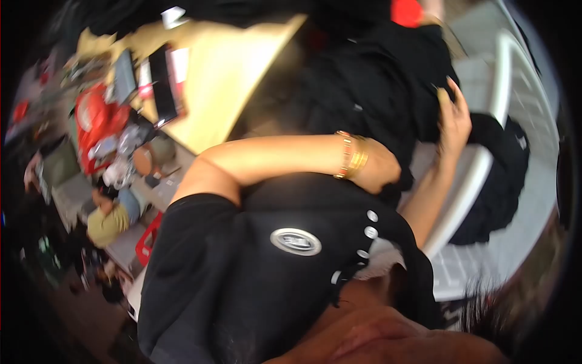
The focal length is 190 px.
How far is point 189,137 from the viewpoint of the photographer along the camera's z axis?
12.57 inches

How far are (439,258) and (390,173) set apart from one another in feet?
1.85

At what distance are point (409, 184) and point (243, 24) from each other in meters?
0.42

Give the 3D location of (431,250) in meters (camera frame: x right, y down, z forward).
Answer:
(0.304, 0.141, 0.287)

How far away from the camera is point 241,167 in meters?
0.24

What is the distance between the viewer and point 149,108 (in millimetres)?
292

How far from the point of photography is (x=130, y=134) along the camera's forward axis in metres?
0.45

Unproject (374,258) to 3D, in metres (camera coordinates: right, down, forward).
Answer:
(0.090, 0.077, 0.167)

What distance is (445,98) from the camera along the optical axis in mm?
185

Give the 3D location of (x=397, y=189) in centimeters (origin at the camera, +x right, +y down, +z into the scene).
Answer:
(19.8, 1.0, 29.2)

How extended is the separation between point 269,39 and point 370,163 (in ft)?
0.77

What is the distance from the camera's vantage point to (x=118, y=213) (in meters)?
0.98

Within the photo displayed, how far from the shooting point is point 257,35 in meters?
0.22

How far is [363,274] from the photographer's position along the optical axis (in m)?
0.15

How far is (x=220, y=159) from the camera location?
24.7 centimetres
